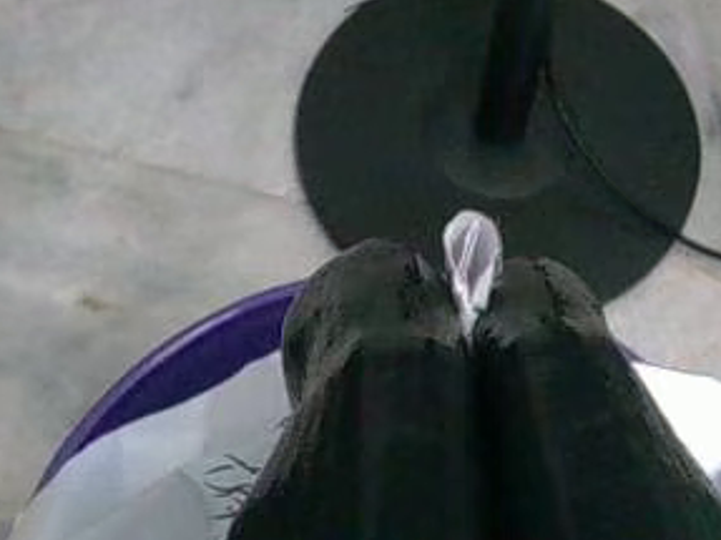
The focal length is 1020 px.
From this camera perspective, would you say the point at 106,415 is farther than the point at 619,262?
No

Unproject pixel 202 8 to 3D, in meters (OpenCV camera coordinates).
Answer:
(-0.123, -0.202, 0.785)

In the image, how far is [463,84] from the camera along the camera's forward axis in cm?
73.6

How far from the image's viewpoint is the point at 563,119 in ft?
2.355

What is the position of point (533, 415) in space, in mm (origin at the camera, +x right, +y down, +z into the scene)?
(11, 10, 68)

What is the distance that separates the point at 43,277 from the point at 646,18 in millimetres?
489

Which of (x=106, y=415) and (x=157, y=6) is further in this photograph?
(x=157, y=6)

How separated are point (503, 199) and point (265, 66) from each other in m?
0.210

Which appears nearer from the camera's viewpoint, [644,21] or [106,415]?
[106,415]

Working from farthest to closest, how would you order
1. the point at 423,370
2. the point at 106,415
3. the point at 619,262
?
the point at 619,262 → the point at 106,415 → the point at 423,370

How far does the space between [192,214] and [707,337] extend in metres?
0.363

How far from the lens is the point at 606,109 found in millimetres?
725

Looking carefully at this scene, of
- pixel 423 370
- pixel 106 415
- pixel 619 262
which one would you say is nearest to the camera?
pixel 423 370

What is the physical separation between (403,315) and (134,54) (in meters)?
0.732

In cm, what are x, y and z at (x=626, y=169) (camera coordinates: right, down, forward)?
(18.5, -7.0, 70.7)

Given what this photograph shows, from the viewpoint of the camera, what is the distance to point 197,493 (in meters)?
0.126

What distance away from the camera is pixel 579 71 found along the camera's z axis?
2.421ft

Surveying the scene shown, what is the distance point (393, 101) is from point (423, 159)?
52 millimetres

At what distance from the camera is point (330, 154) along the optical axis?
0.720 meters

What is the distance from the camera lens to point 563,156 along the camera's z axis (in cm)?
71.1

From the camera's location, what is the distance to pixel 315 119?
0.732 metres

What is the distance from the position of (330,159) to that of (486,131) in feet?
0.362

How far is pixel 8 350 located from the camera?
2.225 ft
